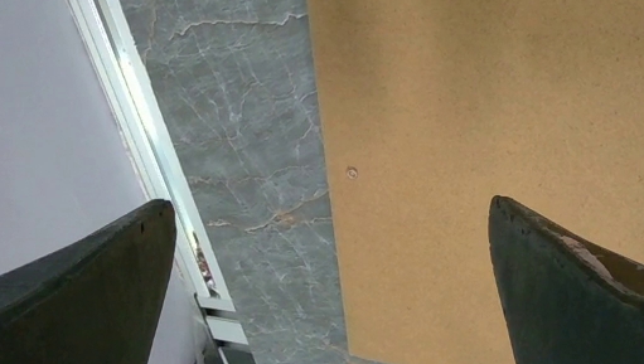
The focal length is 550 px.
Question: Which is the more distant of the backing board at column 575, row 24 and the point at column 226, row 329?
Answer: The point at column 226, row 329.

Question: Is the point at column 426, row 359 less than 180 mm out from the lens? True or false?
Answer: False.

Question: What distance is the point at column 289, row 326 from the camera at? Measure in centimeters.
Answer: 31.8 cm.

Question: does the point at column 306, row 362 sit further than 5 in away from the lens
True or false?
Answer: True.

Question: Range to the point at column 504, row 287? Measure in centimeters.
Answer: 13.5 cm.

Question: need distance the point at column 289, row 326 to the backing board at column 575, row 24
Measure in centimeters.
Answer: 22.3 cm.

